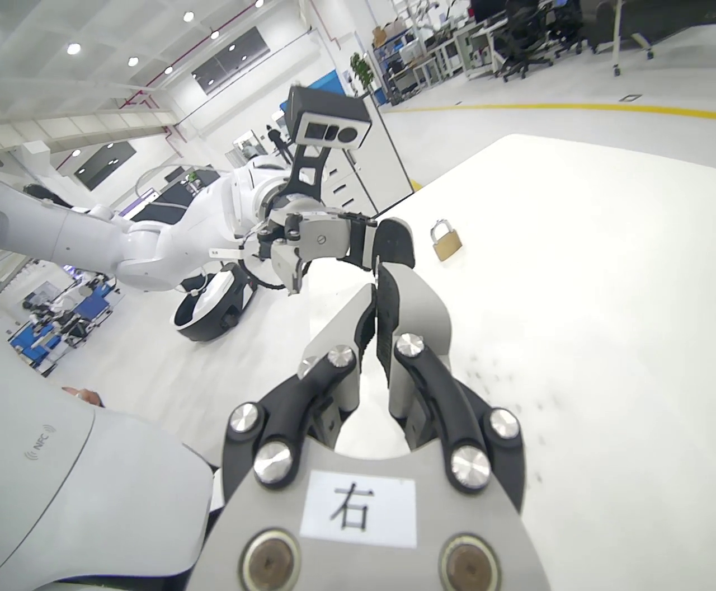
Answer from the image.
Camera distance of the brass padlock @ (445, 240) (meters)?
0.416
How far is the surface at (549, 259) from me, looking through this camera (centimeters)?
31.9
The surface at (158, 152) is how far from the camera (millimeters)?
5589
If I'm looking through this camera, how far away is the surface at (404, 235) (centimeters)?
19.7
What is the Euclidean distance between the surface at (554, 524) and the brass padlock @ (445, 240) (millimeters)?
339
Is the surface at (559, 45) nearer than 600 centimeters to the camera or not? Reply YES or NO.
YES
